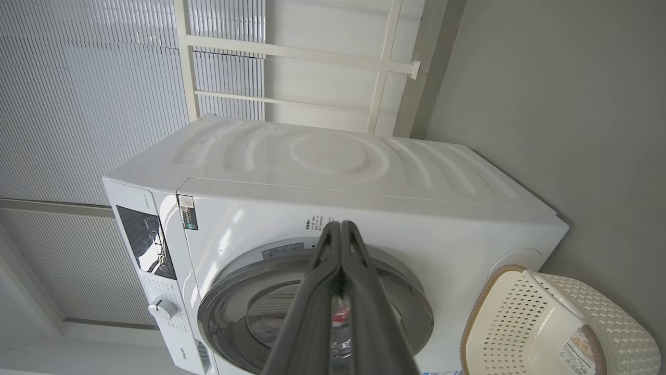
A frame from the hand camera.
Prompt: Depth-wise, pixel (174, 345) or pixel (540, 227): which comes first?
1) pixel (174, 345) 2) pixel (540, 227)
Response: 2

Prompt: I want to know how far pixel (174, 345) is from pixel (398, 154).
1) 19.8 cm 2) 71.1 cm 3) 37.5 cm
Response: 2

Prompt: Distance, pixel (540, 227) to pixel (370, 112)?
1) 91.7 cm 2) 178.1 cm
Response: 1

Prompt: Which is more close to camera, pixel (383, 250) or pixel (534, 163)?
1) pixel (383, 250) 2) pixel (534, 163)
Response: 1

Prompt: Tell me by how much pixel (250, 88) is farther from the camera than pixel (398, 154).
1) 51.9 cm 2) 74.0 cm 3) 36.4 cm
Response: 1

Prompt: Camera-to-pixel (370, 112) range?
1) 251.8 cm 2) 119.3 cm
Response: 2

Prompt: distance pixel (383, 250) and pixel (250, 88)
1) 106.4 cm 2) 248.2 cm 3) 162.5 cm 4) 379.2 cm
Response: 1

